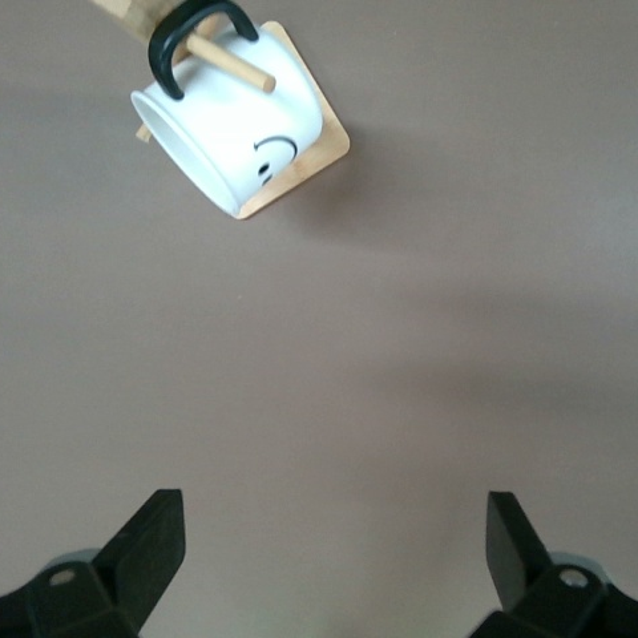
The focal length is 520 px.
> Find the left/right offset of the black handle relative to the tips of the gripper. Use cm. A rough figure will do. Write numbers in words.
Left: nine centimetres
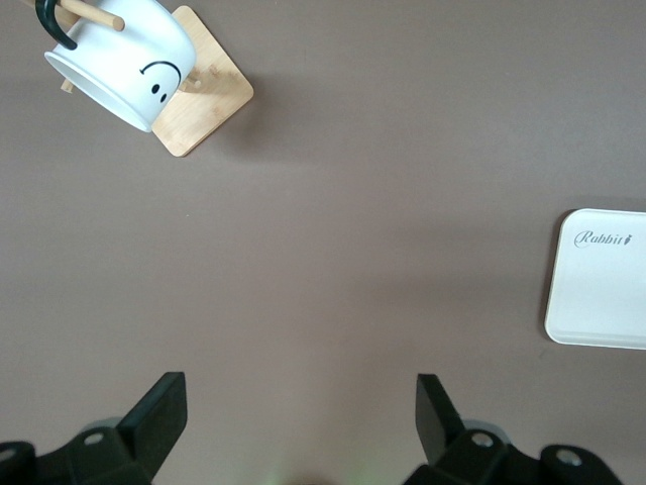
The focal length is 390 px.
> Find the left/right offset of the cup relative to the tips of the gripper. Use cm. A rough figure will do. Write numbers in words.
Left: fifteen centimetres
